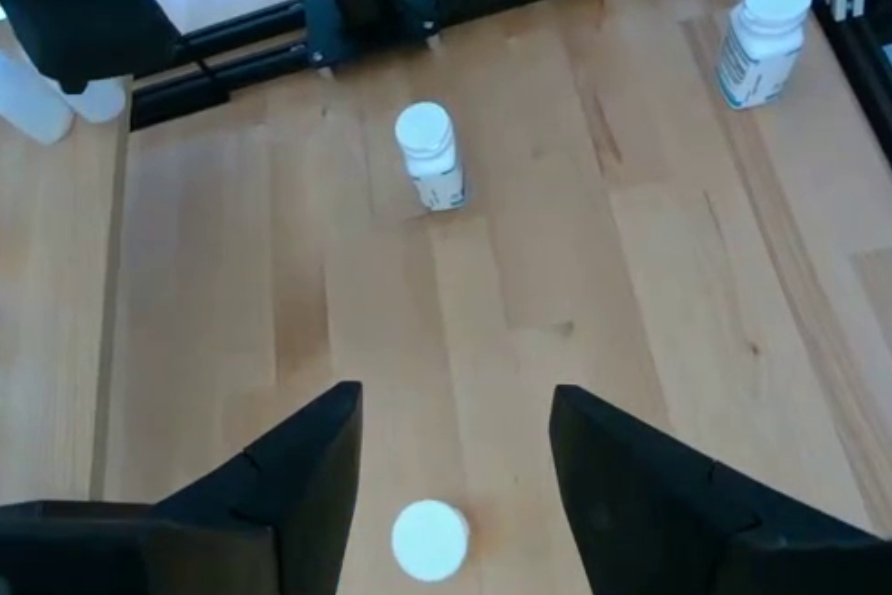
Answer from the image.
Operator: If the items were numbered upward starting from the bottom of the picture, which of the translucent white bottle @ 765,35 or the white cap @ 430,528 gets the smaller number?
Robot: The white cap
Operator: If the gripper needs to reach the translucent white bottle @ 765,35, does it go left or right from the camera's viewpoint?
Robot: Right
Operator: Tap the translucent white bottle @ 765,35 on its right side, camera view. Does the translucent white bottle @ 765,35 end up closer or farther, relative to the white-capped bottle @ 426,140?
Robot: Closer
